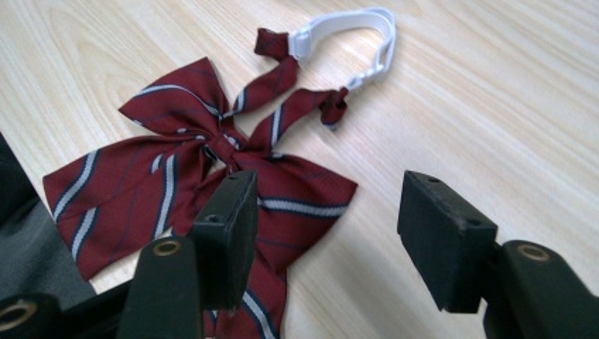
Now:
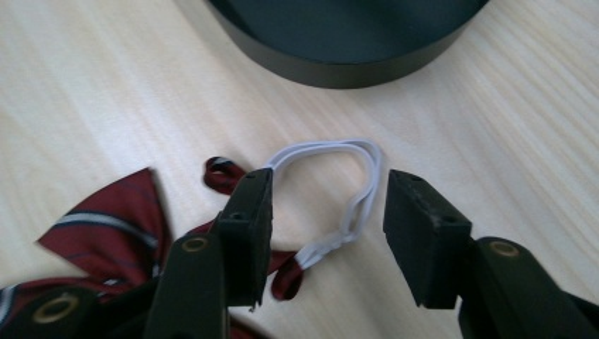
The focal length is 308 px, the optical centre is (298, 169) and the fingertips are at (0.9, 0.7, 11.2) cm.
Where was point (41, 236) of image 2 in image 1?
[122, 106]
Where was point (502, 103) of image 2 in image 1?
out of view
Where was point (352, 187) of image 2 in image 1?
[375, 47]
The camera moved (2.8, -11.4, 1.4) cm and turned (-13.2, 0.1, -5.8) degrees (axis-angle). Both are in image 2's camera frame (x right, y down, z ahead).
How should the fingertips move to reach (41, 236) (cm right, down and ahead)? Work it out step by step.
Same point in image 1: (122, 106)
Lens distortion: small
Corrected for the turn = (122, 106) rotated by (13.2, -0.1, 5.8) degrees = (118, 7)
Shift in y = 7 - 236 = -229 px
Pixels from centre = 7 - 169 = -162 px
Depth = (focal length * move down - pixels from centre * move ahead) / shift = (308 * (-11.4) - (-162) * 1.4) / (-229) = (-3511.2 - (-226.8)) / (-229) = -3284.4 / (-229) = 14.3 cm
Right of the camera ≈ -12.1 cm
Down from the camera ≈ 3.2 cm
From the fingertips = (right, down, depth) - fingertips = (-12.1, 3.2, 14.3) - (0.9, 0.7, 11.2) = (-13.0, 2.5, 3.1) cm
Between the fingers? no
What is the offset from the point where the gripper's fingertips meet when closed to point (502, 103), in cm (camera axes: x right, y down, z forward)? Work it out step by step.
Same point in image 1: out of view, so can't triangulate
Depth ≈ 15.0 cm
Right of the camera = (x - centre x) * depth / focal length = (502 - 298) * 15.0 / 308 = 9.9 cm
Down from the camera = (y - centre y) * depth / focal length = (103 - 169) * 15.0 / 308 = -3.2 cm
From the fingertips = (right, down, depth) - fingertips = (9.9, -3.2, 15.0) - (0.9, 0.7, 11.2) = (9.0, -3.9, 3.8) cm
Between the fingers? no
